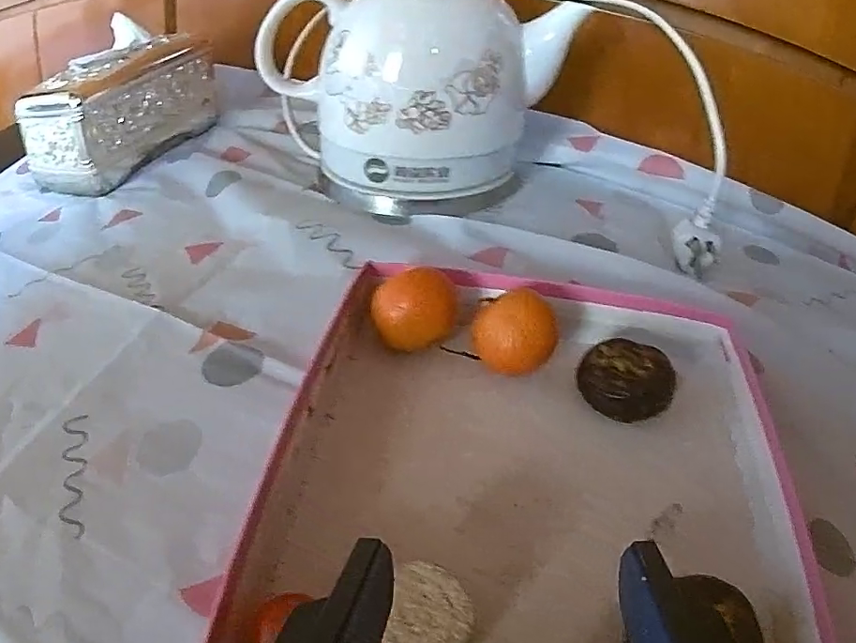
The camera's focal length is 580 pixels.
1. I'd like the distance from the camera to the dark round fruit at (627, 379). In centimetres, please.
around 24.1 centimetres
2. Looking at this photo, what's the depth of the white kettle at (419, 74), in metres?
around 0.305 metres
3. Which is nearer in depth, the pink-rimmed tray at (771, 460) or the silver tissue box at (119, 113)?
the pink-rimmed tray
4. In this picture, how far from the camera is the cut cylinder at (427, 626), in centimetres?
around 14.9 centimetres
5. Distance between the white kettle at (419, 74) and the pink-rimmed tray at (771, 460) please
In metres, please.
around 0.285 metres
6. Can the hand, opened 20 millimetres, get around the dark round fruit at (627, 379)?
no
